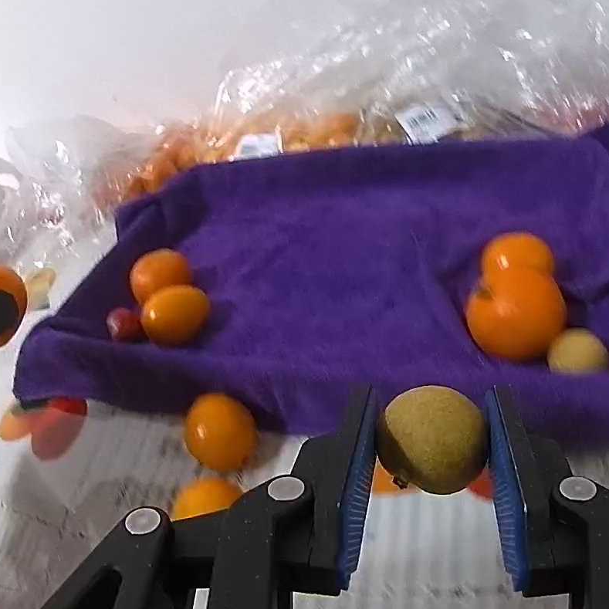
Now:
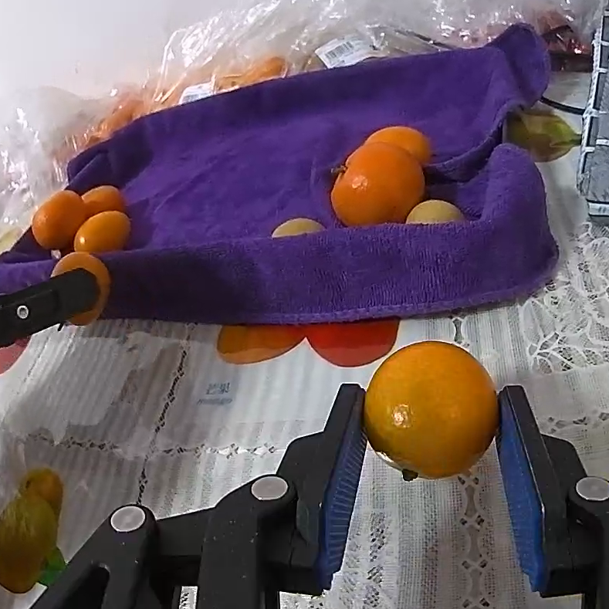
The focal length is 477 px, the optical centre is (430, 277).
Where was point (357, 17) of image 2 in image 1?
[442, 84]
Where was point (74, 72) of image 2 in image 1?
[112, 99]
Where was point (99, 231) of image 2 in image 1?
[172, 308]
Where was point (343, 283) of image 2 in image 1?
hidden
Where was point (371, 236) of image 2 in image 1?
[538, 381]
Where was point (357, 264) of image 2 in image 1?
[521, 408]
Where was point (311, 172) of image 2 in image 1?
[419, 269]
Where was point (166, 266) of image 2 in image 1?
[284, 385]
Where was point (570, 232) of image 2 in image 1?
out of view
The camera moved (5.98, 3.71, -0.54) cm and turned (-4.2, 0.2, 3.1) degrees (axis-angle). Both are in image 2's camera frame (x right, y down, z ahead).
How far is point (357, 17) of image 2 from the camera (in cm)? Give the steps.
In image 1: (442, 84)
Lens distortion: too large to triangulate
Depth ~ 36.0 cm
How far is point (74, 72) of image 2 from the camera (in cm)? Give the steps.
In image 1: (112, 99)
Lens distortion: too large to triangulate
Depth ~ 45.5 cm
